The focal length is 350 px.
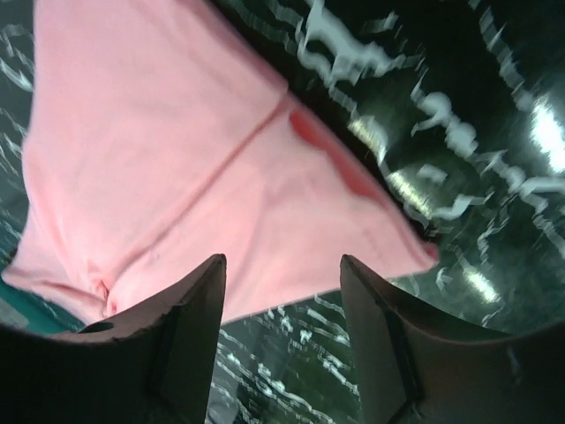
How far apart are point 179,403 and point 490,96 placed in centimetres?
13.4

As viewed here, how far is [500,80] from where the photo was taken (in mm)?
114

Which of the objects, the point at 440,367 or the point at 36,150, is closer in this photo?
the point at 440,367

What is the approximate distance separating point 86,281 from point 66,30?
0.323m

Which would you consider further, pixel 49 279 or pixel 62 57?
pixel 49 279

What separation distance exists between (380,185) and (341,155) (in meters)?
0.024

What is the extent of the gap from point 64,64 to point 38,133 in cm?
8.7

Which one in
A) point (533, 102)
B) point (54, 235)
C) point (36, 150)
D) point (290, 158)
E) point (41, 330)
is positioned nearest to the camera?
point (533, 102)

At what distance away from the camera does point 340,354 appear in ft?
0.952

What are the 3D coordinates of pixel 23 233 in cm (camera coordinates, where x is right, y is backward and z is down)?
(-31.8, -41.3, 2.2)

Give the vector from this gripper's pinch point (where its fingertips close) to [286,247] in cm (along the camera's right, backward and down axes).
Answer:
(0.2, -7.3, 0.1)

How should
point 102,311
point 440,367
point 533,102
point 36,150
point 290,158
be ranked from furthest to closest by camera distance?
point 102,311
point 36,150
point 290,158
point 533,102
point 440,367

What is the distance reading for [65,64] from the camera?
19.2 centimetres

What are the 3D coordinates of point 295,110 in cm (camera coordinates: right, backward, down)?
(0.4, -15.2, -4.6)

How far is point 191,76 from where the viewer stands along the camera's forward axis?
0.164m

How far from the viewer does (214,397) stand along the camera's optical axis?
1.909 ft

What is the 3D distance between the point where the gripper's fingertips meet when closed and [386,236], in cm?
6.1

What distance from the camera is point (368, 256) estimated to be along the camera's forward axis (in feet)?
0.635

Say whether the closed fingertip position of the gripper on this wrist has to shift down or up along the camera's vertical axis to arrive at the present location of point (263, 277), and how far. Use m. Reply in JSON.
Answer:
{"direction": "down", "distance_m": 0.027}

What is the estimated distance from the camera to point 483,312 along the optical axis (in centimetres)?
18.9

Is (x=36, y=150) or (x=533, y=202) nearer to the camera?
(x=533, y=202)

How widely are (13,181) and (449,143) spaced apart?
0.386 meters

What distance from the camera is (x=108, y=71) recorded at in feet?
0.602

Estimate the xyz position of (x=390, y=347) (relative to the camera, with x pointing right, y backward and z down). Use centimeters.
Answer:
(2.4, -7.7, 3.0)

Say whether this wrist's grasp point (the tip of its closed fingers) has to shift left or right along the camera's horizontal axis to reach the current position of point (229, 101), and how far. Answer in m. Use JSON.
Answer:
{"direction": "left", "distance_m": 0.025}

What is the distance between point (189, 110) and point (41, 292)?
0.510m

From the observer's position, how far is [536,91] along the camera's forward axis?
0.112 m
